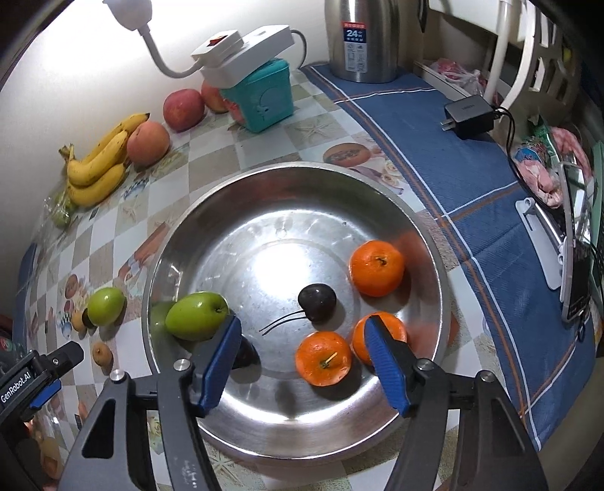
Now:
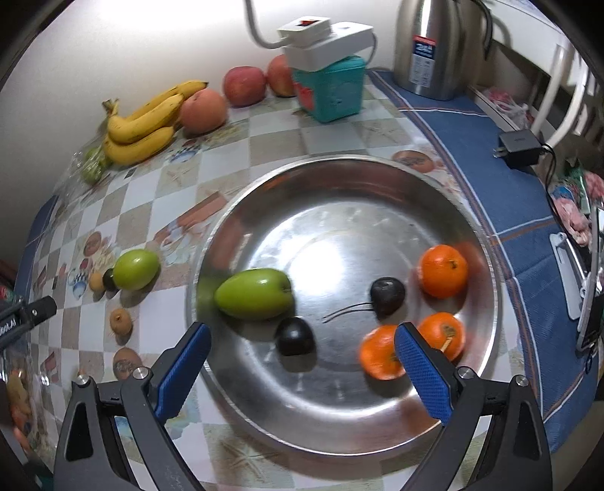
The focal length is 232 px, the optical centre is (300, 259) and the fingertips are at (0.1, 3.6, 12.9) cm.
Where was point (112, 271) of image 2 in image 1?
[87, 310]
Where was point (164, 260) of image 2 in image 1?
[128, 293]
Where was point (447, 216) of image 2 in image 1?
[380, 208]
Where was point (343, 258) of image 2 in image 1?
[276, 268]
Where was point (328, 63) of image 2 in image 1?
[245, 75]
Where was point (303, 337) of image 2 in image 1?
[239, 352]
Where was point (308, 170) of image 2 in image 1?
[234, 189]
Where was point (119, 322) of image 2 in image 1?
[100, 355]
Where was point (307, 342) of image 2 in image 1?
[245, 355]
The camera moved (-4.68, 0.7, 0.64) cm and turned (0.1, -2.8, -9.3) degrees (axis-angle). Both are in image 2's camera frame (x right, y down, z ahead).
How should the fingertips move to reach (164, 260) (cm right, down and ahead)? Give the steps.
Same point in image 1: (128, 293)
Lens distortion: too large to triangulate
Depth by eye: about 20.8 cm
Right of the camera: about -14.0 cm
Down from the camera: about 0.0 cm
From the fingertips = (right, down, depth) - fingertips = (-14.0, 0.0, 20.8) - (0.1, 3.6, 12.9) = (-14.1, -3.6, 7.9) cm
Between the fingers? no
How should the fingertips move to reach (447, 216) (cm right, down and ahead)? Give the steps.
Same point in image 1: (380, 208)
Lens distortion: too large to triangulate
Depth by eye: about 16.5 cm
Right of the camera: about 12.4 cm
Down from the camera: about -3.6 cm
From the fingertips = (right, down, depth) - fingertips = (12.4, -3.6, 16.5) - (0.1, 3.6, 12.9) = (12.3, -7.2, 3.6) cm
Between the fingers? no
